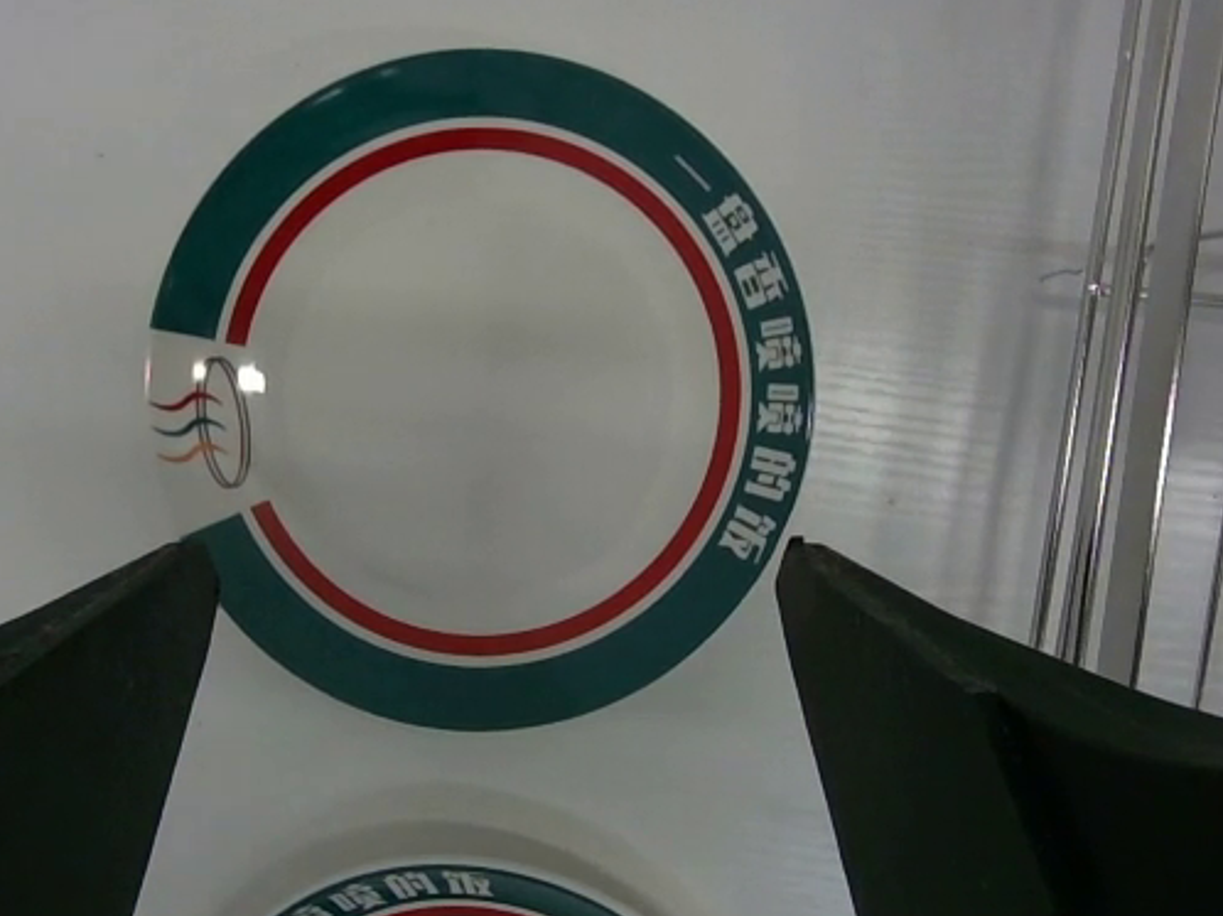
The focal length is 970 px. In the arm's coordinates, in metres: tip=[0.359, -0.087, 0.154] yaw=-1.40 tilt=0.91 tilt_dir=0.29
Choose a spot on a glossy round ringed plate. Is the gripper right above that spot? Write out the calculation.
Glossy round ringed plate: at (485, 369)
Going straight down, the gripper lands at: (583, 517)
Error right in the image: about -0.029 m
Error up in the image: about 0.045 m
Image right, in the arm's axes = (cos(yaw), sin(yaw)) = (cos(-1.40), sin(-1.40)) = (0.170, -0.985)
Image up, in the arm's axes = (-sin(yaw), cos(yaw)) = (0.985, 0.170)
Move = error right * image right + error up * image up = -0.029 * (0.170, -0.985) + 0.045 * (0.985, 0.170) = (0.039, 0.036) m
New position = tip + move = (0.359, -0.087) + (0.039, 0.036) = (0.398, -0.051) m
Length of the move = sqrt(0.039^2 + 0.036^2) = 0.053 m
Lined up (within 0.02 m)? 0.053 >= 0.02, so no
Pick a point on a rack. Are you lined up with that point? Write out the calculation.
Rack: at (1118, 418)
Going straight down, the gripper lands at: (583, 517)
Error right in the image: about 0.151 m
Error up in the image: about 0.028 m
Image right, in the arm's axes = (cos(yaw), sin(yaw)) = (cos(-1.40), sin(-1.40)) = (0.170, -0.985)
Image up, in the arm's axes = (-sin(yaw), cos(yaw)) = (0.985, 0.170)
Move = error right * image right + error up * image up = 0.151 * (0.170, -0.985) + 0.028 * (0.985, 0.170) = (0.053, -0.144) m
New position = tip + move = (0.359, -0.087) + (0.053, -0.144) = (0.412, -0.231) m
Length of the move = sqrt(0.053^2 + (-0.144)^2) = 0.153 m
Lined up (within 0.02 m)? 0.153 >= 0.02, so no
